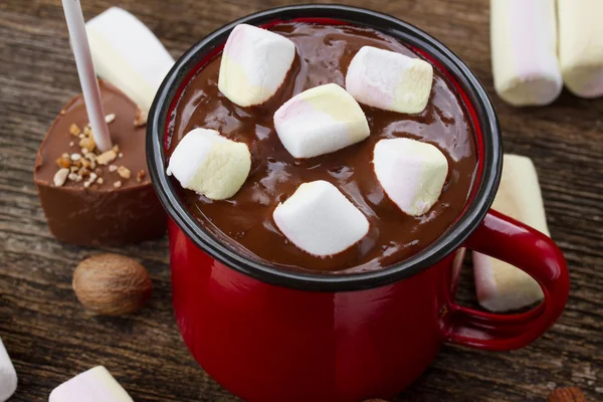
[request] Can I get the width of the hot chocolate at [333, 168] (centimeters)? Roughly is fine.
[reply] 7cm
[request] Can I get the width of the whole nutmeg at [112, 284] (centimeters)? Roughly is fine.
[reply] 2cm
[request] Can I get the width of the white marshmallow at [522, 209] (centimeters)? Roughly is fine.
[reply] 2cm
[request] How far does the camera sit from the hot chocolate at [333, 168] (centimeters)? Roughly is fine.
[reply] 30cm
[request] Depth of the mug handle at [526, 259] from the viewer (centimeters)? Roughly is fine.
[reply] 31cm
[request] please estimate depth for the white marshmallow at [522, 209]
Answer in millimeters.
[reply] 363mm
